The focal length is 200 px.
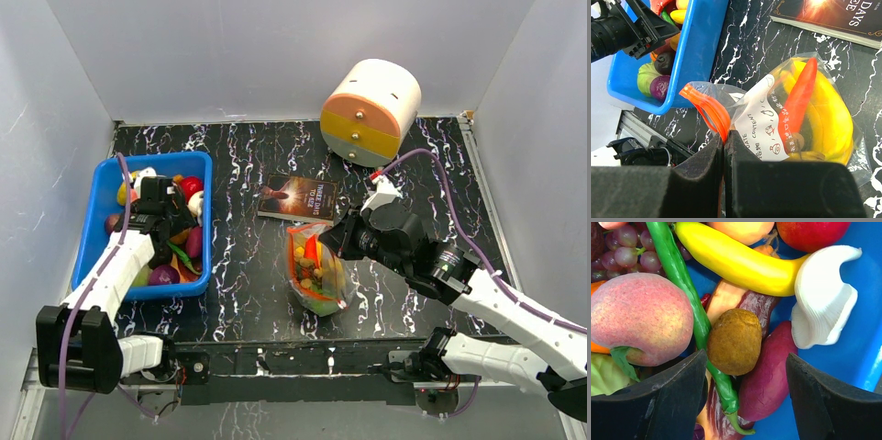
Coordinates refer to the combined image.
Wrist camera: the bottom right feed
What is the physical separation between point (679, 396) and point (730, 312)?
9.2 cm

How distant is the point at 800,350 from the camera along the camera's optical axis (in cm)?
19.4

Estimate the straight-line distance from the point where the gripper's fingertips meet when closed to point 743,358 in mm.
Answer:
14

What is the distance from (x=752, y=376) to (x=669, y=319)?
0.09 metres

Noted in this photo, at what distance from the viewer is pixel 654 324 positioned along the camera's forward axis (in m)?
0.13

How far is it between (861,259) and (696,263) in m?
0.16

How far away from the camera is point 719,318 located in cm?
17.2

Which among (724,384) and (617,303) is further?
(724,384)

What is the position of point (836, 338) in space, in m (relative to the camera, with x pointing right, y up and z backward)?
(0.078, -0.006, -0.148)

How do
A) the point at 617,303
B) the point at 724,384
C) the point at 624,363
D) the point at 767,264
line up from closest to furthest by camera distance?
the point at 617,303 → the point at 624,363 → the point at 767,264 → the point at 724,384

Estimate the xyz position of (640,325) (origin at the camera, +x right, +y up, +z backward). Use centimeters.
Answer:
(-5.8, 0.3, -12.3)

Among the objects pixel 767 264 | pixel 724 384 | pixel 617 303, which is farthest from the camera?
pixel 724 384

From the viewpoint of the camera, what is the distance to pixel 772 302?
21.6 cm

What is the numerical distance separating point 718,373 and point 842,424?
0.15 m

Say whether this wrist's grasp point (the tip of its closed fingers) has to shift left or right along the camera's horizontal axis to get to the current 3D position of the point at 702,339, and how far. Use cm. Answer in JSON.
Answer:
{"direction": "left", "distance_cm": 3.8}

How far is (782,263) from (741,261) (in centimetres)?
3.8

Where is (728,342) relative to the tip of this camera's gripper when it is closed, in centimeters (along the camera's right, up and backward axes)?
(-1.3, 1.1, -1.1)

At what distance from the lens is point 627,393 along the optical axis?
76mm

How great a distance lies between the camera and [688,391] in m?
0.11

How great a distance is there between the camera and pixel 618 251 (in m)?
0.18

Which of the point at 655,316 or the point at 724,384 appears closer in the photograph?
the point at 655,316

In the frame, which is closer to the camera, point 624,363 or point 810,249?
point 624,363

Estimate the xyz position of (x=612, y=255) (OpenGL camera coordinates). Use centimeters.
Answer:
(-11.1, 6.7, -18.1)

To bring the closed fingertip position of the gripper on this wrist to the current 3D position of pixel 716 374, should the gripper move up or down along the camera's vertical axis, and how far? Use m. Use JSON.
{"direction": "down", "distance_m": 0.022}

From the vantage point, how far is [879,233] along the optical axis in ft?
0.50

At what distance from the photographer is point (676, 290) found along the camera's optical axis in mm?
147
